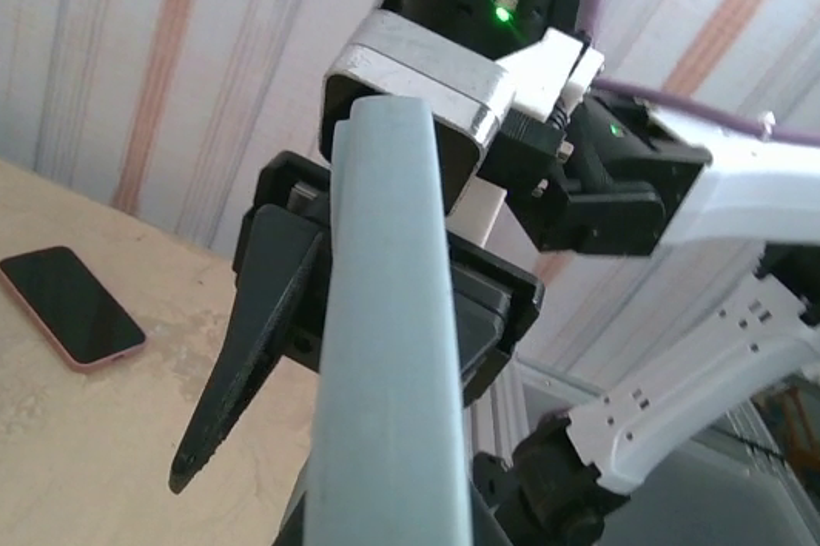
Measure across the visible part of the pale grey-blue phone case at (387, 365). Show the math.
Actual span: about 1.5 cm
Edges: (321, 365), (458, 365)
Span in the image = 458 - 321 = 137 px
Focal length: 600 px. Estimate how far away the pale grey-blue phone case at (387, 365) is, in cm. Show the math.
Depth = focal length * actual span / span in the image = 600 * 1.5 / 137 = 6.6 cm
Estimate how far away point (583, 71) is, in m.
0.158
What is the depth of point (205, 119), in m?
0.710
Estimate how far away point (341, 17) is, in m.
0.640
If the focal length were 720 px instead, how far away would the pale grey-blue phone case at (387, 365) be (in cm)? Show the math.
Depth = focal length * actual span / span in the image = 720 * 1.5 / 137 = 7.9 cm
